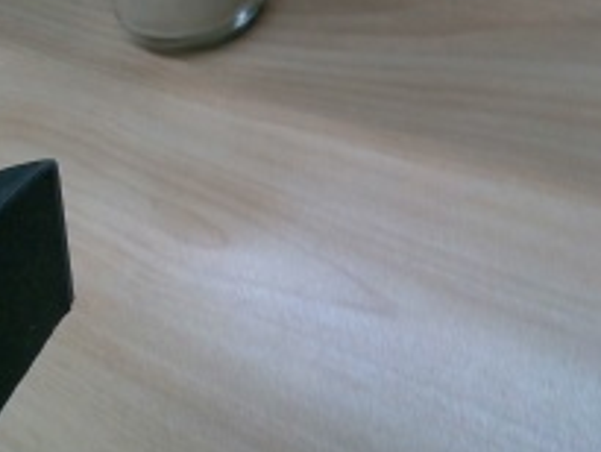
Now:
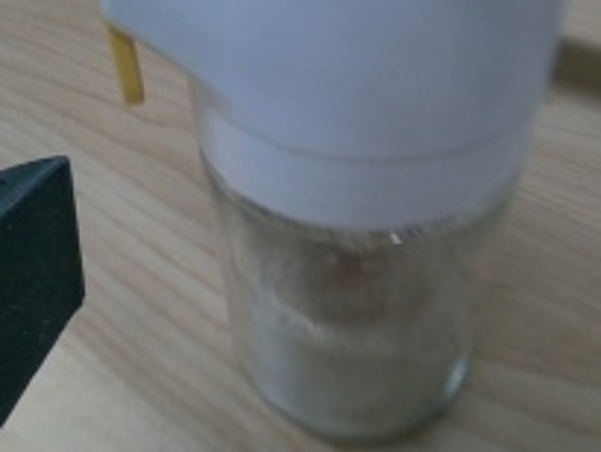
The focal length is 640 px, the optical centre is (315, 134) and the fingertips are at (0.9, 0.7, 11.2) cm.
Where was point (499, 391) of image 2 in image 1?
[288, 24]
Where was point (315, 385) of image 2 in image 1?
out of view
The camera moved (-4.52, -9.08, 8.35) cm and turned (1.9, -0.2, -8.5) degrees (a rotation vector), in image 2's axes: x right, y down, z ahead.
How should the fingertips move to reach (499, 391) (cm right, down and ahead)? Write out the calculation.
In image 1: (288, 24)
Lens distortion: small
Corrected for the turn = (288, 24) rotated by (-1.9, 0.2, 8.5) degrees = (305, 43)
Disparity in y = 43 − 391 = -348 px
Pixels from centre = 43 − 134 = -91 px
Depth = (focal length × move down − pixels from centre × move ahead) ÷ disparity = (640 × (-9.08) − (-91) × 8.35) ÷ (-348) = (-5811.2 − (-759.85)) ÷ (-348) = -5051.35 ÷ (-348) = 14.5 cm
Right of the camera = (x − centre x) × depth ÷ focal length = (499 − 315) × 14.5 ÷ 640 = 4.2 cm
Down from the camera = (y − centre y) × depth ÷ focal length = (391 − 134) × 14.5 ÷ 640 = 5.8 cm
Offset = (right, down, depth) − fingertips = (4.2, 5.8, 14.5) − (0.9, 0.7, 11.2) = (3.3, 5.1, 3.3) cm
Between the fingers? no
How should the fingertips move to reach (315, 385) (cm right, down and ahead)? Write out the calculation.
In image 1: out of view, so can't triangulate
Depth ≈ 13.1 cm
Right of the camera = (x − centre x) × depth ÷ focal length = (315 − 315) × 13.1 ÷ 640 = 0.0 cm
Down from the camera = (y − centre y) × depth ÷ focal length = (385 − 134) × 13.1 ÷ 640 = 5.1 cm
Offset = (right, down, depth) − fingertips = (0.0, 5.1, 13.1) − (0.9, 0.7, 11.2) = (-0.9, 4.4, 1.9) cm
Between the fingers? no
